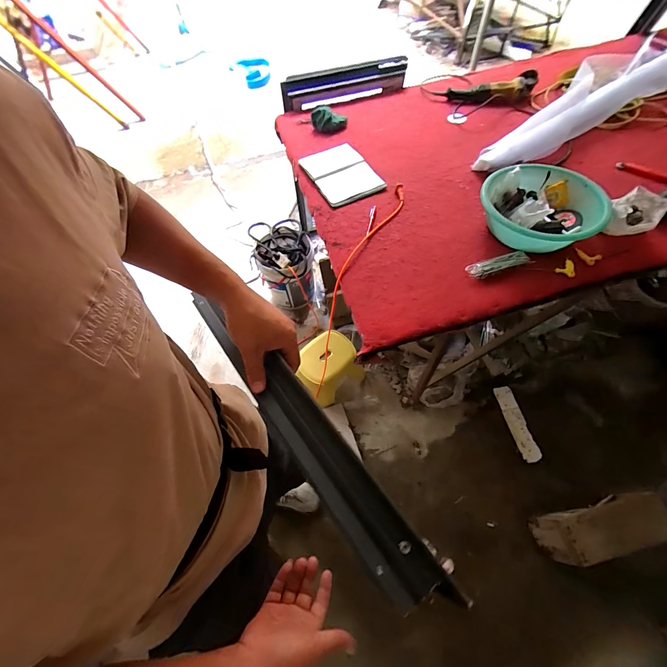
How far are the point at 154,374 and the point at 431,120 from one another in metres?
1.391

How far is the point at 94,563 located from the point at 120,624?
89 mm

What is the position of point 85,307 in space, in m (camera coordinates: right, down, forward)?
(-0.173, -0.018, 0.213)

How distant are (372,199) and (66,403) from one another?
3.273ft

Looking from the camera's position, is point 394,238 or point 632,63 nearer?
point 394,238

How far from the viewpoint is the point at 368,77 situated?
4.180 ft

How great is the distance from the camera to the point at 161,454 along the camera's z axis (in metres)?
0.273

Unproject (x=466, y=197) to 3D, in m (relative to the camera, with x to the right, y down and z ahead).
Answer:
(0.434, -0.444, 1.004)

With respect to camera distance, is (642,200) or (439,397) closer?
(642,200)

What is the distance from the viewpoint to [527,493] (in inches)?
50.37

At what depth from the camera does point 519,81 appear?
48.23 inches

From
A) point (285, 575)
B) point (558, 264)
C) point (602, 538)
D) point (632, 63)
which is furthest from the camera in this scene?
point (632, 63)

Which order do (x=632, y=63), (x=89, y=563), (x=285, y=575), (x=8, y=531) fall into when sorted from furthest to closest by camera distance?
1. (x=632, y=63)
2. (x=285, y=575)
3. (x=89, y=563)
4. (x=8, y=531)

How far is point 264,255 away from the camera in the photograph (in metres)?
1.563

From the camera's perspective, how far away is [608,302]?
4.462ft

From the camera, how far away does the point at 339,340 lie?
1.423 metres

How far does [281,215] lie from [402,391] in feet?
4.876

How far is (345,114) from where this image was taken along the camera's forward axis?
4.048ft

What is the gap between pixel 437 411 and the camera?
1458mm

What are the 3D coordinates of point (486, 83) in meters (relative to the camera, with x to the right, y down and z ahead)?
(0.627, -1.022, 1.259)

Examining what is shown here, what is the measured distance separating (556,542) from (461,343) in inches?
31.89

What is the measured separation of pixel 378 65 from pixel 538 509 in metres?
1.929

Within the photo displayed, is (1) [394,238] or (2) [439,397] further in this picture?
(2) [439,397]
